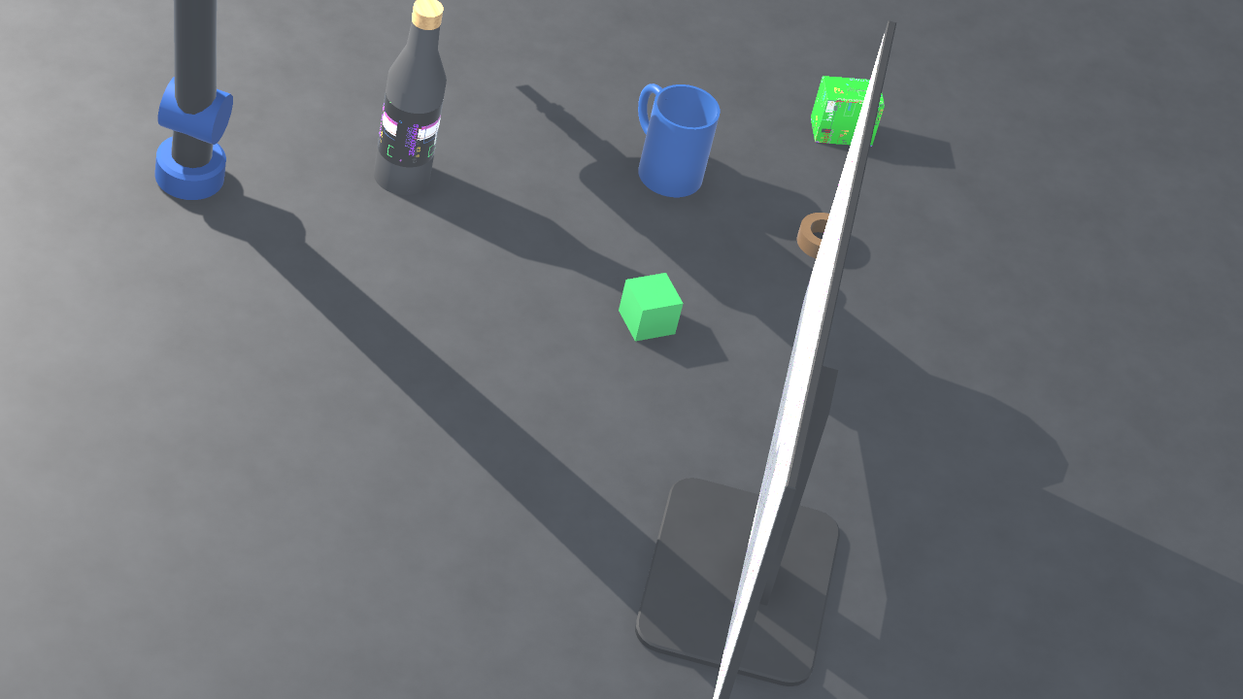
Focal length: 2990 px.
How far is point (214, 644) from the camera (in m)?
2.686
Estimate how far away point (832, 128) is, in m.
3.287
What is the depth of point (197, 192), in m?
3.062
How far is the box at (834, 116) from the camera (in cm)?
329.8
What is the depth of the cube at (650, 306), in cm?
318.3
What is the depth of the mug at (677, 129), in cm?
320.5
